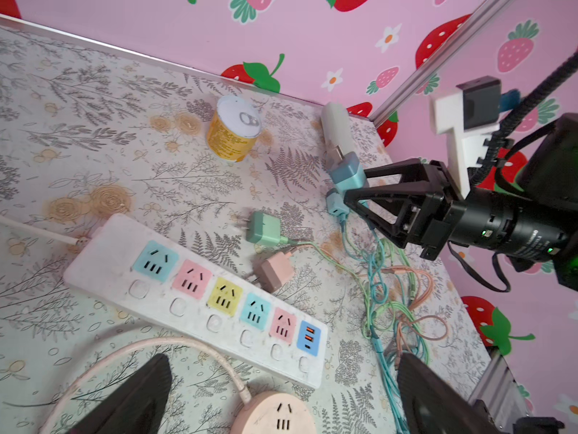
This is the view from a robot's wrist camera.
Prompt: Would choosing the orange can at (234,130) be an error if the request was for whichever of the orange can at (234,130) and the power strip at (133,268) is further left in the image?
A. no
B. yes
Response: B.

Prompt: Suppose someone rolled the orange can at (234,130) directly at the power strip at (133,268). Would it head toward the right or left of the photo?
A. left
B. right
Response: A.

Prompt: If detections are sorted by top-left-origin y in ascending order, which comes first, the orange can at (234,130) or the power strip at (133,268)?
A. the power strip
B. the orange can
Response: B.

